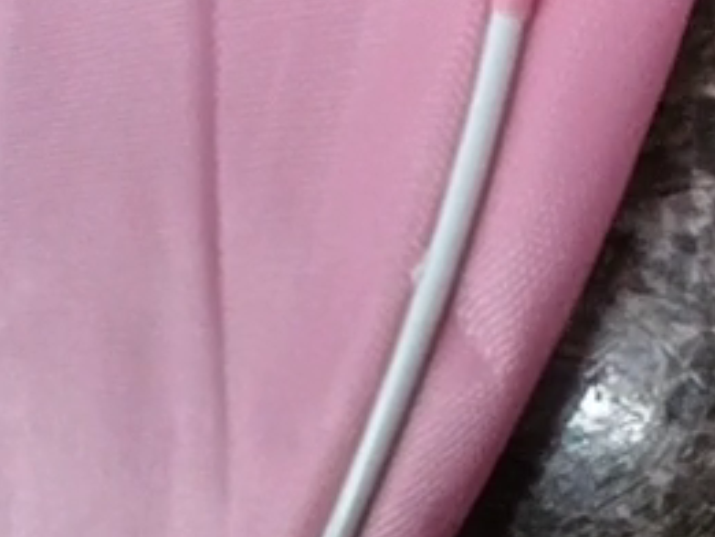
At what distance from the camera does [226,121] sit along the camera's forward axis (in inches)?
2.91

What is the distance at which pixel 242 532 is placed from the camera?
0.254 ft

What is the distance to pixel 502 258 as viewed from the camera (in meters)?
0.065

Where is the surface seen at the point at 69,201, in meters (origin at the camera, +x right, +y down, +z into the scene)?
(-0.026, -0.006, 0.083)

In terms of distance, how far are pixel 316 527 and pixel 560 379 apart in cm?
2.3

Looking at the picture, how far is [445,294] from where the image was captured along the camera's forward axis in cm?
6.6

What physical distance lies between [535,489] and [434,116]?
34mm

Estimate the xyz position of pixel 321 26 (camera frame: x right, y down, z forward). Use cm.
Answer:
(-0.2, -1.8, 6.9)

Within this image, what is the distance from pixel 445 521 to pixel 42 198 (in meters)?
0.047

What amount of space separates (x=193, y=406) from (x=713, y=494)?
44mm

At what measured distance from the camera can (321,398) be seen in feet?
0.235

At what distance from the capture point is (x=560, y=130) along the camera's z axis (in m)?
0.062

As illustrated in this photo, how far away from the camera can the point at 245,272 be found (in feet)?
0.246

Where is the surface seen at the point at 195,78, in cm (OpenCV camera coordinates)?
(-1.3, -1.6, 7.5)

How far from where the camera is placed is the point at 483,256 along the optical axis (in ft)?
0.214

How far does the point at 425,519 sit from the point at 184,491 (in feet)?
0.075

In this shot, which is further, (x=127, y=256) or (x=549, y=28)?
(x=127, y=256)

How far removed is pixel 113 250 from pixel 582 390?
0.138 ft

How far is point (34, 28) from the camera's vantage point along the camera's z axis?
82 mm

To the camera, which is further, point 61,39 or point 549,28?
point 61,39
